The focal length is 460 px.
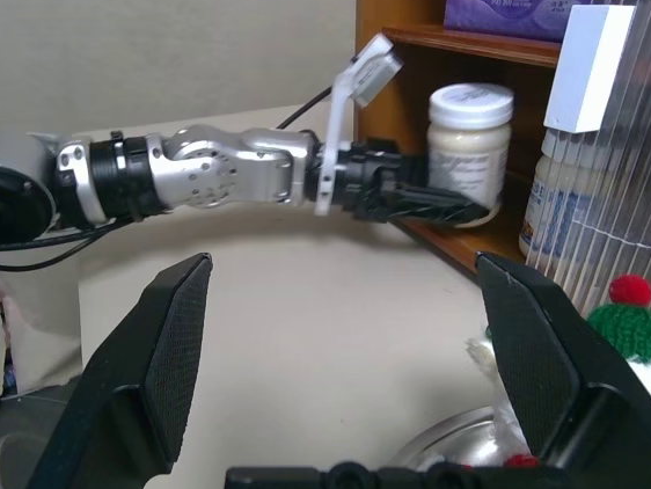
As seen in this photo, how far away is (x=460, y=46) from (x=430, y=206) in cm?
10.3

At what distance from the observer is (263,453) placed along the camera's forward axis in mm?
214

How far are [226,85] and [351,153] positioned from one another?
67.7 centimetres

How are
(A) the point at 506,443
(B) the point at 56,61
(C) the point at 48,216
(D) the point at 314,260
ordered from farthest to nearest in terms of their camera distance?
(B) the point at 56,61 > (D) the point at 314,260 > (C) the point at 48,216 > (A) the point at 506,443

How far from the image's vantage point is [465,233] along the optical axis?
0.336 meters

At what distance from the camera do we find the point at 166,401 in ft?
0.241

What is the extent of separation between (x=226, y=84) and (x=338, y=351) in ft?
2.536

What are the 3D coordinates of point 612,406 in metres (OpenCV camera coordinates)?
(0.041, 0.023, 0.067)

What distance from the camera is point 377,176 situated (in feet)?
1.035

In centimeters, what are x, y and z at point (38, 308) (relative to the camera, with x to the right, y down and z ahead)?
(-61.3, 13.8, 94.9)

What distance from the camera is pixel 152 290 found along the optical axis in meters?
0.085

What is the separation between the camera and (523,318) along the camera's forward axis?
8.7cm

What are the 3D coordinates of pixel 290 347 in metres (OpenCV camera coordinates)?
(-0.021, 0.061, 0.273)

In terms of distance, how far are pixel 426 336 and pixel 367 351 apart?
0.038 meters

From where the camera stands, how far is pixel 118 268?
1.116 ft

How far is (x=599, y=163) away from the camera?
22.1 centimetres

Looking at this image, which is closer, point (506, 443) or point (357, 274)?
point (506, 443)

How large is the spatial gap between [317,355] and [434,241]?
0.438 ft

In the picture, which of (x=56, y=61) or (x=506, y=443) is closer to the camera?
(x=506, y=443)

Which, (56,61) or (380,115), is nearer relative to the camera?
(380,115)

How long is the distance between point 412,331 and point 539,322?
0.206m

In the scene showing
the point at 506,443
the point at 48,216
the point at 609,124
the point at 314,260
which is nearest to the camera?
the point at 506,443

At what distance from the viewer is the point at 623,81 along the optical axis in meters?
0.202
